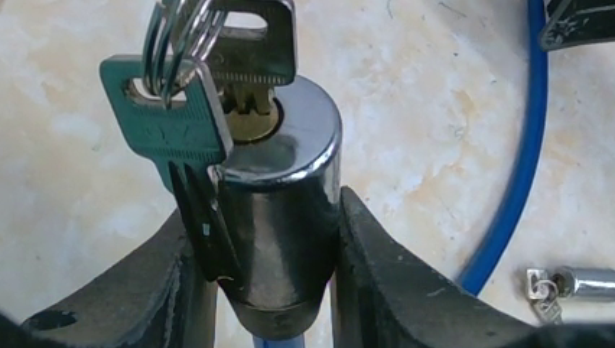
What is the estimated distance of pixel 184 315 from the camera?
0.254 ft

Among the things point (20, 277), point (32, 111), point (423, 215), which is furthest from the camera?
point (423, 215)

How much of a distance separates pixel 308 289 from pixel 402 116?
301 millimetres

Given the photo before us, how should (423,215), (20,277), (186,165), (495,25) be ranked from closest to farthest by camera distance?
(186,165) → (20,277) → (423,215) → (495,25)

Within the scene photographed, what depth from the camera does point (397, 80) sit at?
1.381 ft

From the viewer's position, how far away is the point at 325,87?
396mm

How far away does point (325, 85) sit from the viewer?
0.40m

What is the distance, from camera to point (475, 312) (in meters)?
0.08

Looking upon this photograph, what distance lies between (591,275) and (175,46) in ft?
1.25

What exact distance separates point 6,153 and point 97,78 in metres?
0.06

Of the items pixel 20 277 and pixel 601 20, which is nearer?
pixel 20 277

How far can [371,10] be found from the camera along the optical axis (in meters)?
0.43

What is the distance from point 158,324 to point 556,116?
0.44m

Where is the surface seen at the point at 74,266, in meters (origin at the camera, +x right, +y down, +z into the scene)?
(-0.115, 0.045, 0.305)

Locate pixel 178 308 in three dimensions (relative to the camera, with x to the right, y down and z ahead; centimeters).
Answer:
(-1.6, 1.7, 7.9)

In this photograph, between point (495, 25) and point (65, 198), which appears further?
point (495, 25)

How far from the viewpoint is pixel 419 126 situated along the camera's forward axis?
1.359ft

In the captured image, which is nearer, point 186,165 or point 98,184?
point 186,165

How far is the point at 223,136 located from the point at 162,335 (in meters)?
0.04

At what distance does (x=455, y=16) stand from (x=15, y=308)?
35.0 centimetres

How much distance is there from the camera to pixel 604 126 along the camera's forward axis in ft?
1.58

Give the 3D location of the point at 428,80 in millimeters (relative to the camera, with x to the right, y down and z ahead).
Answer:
(82, -65, 431)

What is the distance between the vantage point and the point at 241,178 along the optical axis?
0.332 feet
